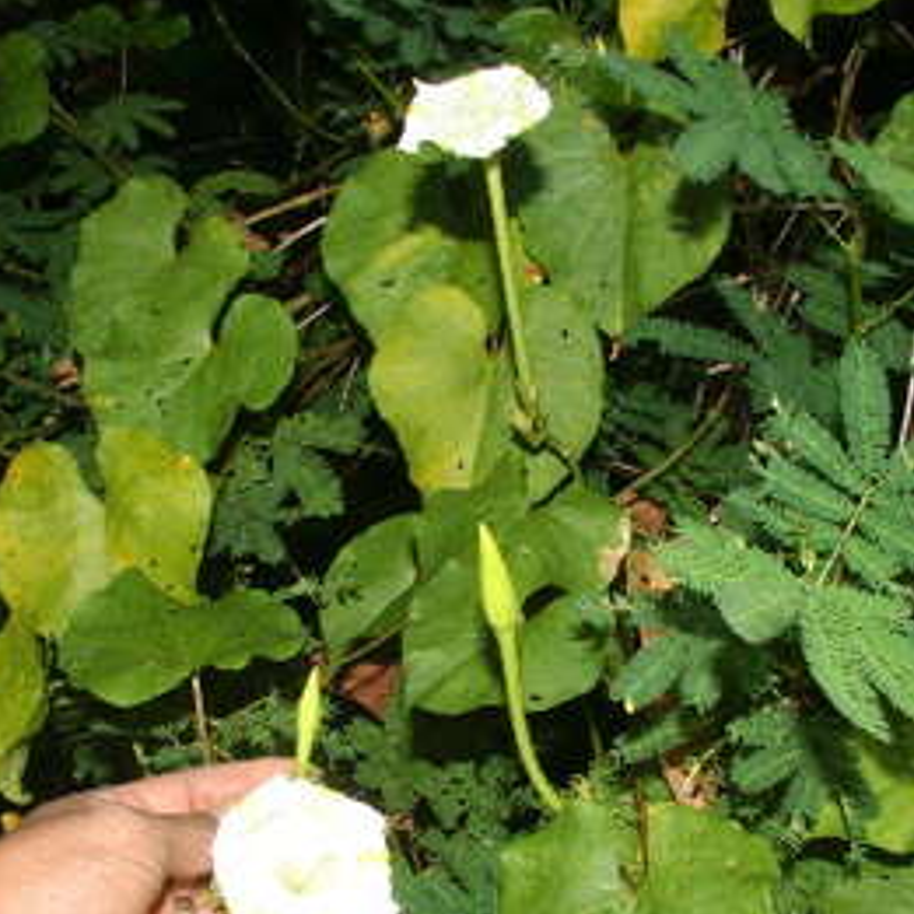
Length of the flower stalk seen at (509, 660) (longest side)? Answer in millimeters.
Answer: ~106 mm.
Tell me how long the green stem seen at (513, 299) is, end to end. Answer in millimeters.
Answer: ~116 mm.
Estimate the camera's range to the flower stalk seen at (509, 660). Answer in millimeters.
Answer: ~579 mm.
